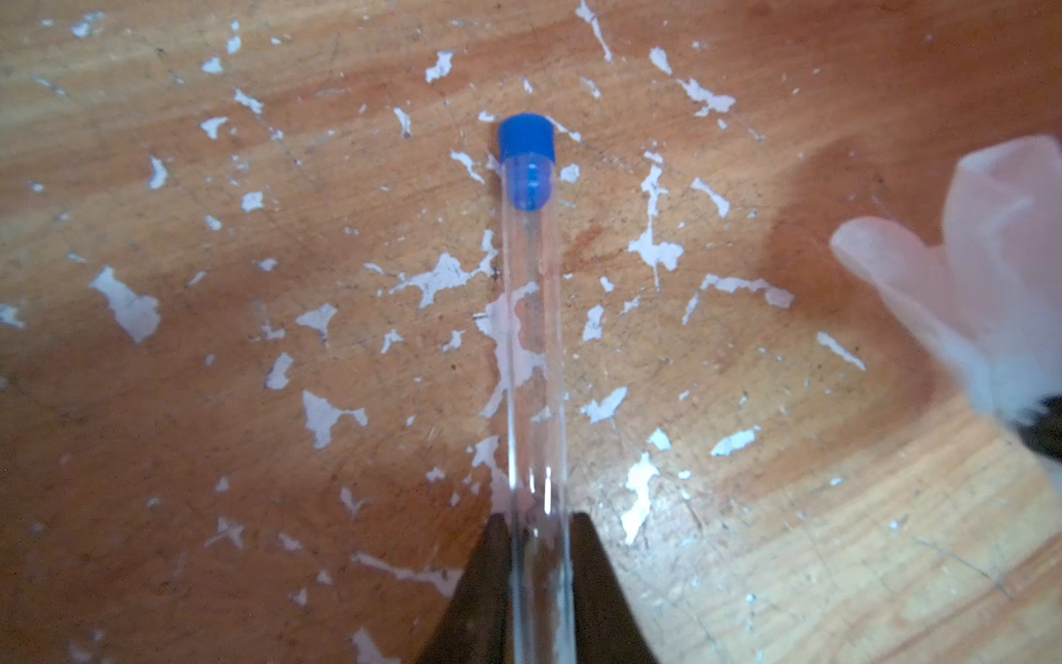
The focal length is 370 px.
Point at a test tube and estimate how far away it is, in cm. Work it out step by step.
Pixel: (543, 612)
Edge pixels: (508, 390), (562, 388)
Size in the image = √((562 - 508)² + (390 - 388)²) = 54 px
Actual size ≈ 1.5 cm
Depth = focal length · actual size / size in the image = 370 · 1.5 / 54 = 10.3 cm
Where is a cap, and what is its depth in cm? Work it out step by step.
Pixel: (525, 132)
Edge pixels: (498, 138), (553, 138)
Size in the image = 553 - 498 = 55 px
Actual size ≈ 1.6 cm
Depth = focal length · actual size / size in the image = 370 · 1.6 / 55 = 10.8 cm
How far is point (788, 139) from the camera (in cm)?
12.5
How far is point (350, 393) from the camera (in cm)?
9.6
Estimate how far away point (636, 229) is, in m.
0.113
